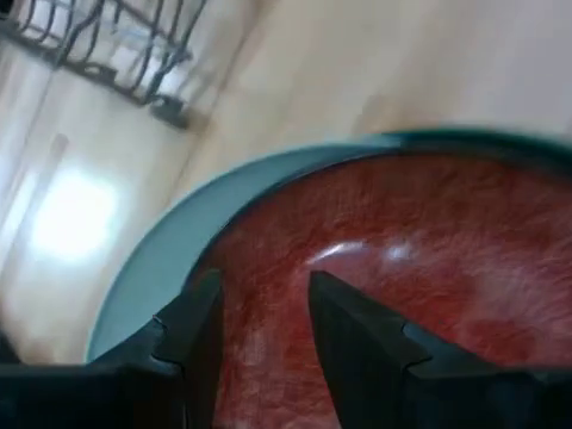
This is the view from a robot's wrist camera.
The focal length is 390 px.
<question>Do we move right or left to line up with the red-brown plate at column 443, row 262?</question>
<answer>right</answer>
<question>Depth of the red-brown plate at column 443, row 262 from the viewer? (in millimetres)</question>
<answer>157</answer>
